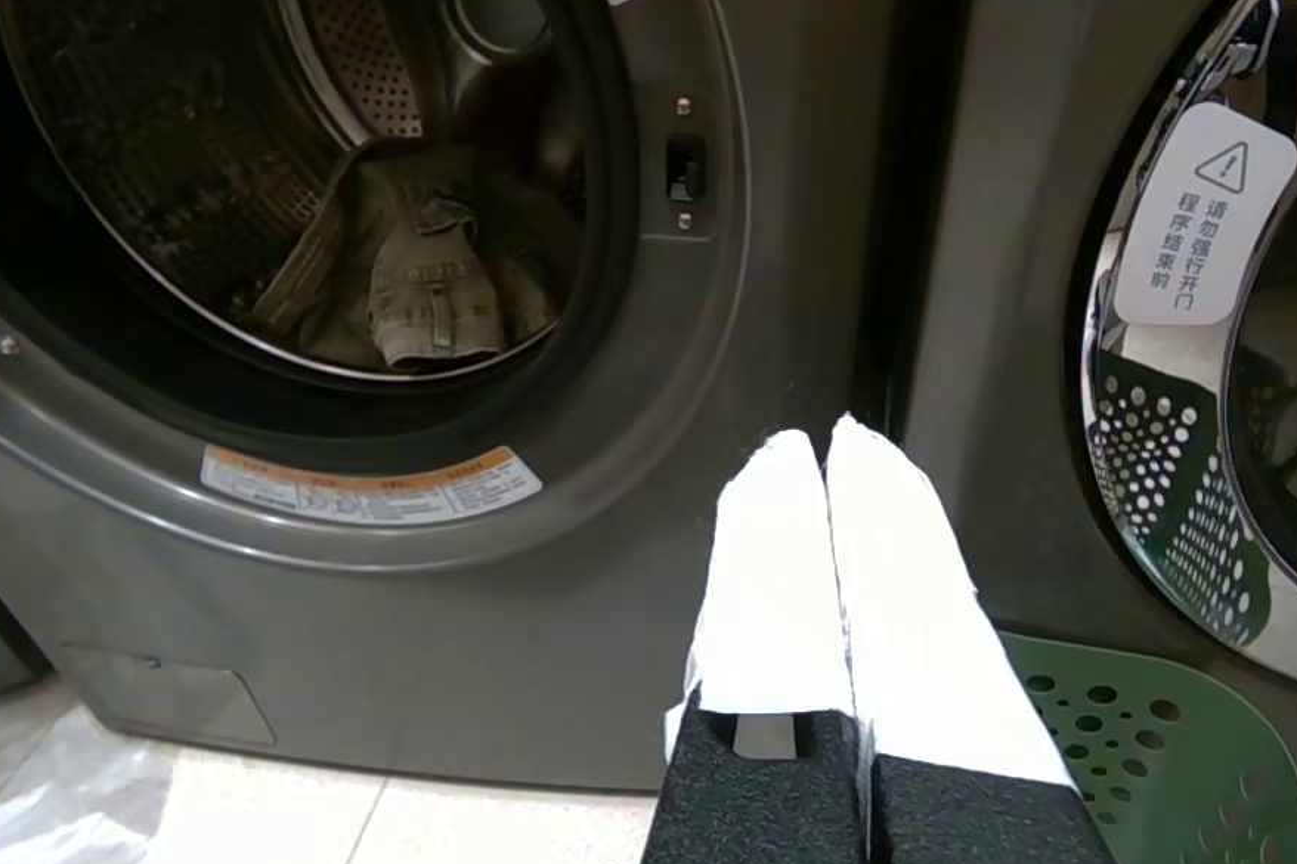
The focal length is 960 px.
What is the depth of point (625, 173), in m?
0.495
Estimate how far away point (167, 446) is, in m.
0.646
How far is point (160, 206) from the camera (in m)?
0.719
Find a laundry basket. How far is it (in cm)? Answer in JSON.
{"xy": [1176, 756], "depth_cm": 61.8}
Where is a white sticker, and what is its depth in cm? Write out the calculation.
Location: (1229, 158)
Edge pixels: (1156, 324), (1245, 117)
Size in the image = √((1245 − 1156)² + (324 − 117)²) = 225 px
Real size ≈ 9.4 cm
Distance = focal length × real size / size in the image = 960 × 9.4 / 225 = 40.1 cm
